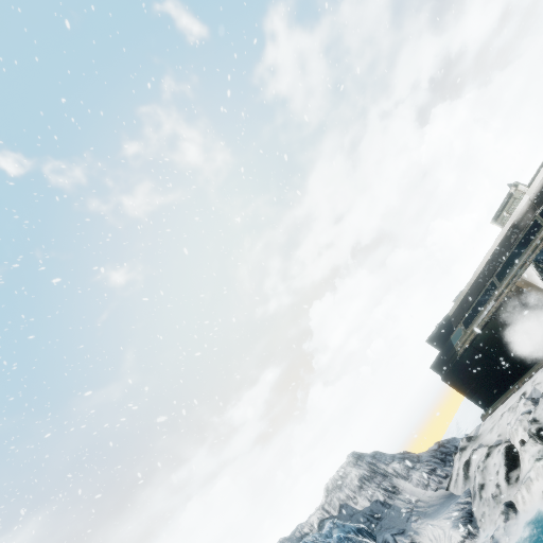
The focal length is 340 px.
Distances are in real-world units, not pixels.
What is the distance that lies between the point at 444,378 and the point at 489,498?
26.0 ft

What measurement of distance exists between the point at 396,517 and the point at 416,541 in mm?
2315

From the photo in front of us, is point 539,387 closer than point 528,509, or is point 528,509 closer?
point 528,509

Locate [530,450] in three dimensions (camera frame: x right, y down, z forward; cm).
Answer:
(919, 631, 1118)

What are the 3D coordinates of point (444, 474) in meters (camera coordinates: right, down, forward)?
(9.45, 10.98, 17.44)

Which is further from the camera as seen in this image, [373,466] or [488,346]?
[373,466]

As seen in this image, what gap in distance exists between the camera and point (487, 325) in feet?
53.7

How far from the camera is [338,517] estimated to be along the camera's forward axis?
19.8m

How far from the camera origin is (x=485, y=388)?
17951mm

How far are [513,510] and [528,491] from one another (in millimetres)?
1058

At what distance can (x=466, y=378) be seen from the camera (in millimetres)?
18563

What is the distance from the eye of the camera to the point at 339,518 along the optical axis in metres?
19.7

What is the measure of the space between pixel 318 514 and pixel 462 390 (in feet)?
38.8

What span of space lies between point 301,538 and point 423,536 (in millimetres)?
8971

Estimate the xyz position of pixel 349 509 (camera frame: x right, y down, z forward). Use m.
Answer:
(4.69, 14.00, 19.36)

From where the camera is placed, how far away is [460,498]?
571 inches

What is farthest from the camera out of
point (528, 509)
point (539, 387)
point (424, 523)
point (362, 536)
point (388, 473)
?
point (388, 473)

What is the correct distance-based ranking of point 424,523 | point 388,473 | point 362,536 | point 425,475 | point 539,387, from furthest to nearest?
1. point 388,473
2. point 425,475
3. point 362,536
4. point 424,523
5. point 539,387

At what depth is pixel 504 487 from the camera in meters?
11.8

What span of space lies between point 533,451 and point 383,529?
9493mm

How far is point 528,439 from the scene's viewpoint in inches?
457

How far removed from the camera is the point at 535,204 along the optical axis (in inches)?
588

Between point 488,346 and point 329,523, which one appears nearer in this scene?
point 488,346
